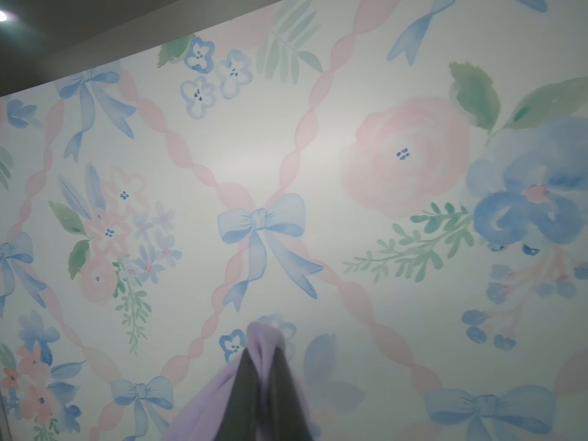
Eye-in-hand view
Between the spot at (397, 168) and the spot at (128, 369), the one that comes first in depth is the spot at (397, 168).
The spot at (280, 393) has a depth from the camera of 69 millimetres.
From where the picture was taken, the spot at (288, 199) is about 367 millimetres away.
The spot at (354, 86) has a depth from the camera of 340 millimetres.
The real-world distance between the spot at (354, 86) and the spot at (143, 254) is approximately 417 millimetres.
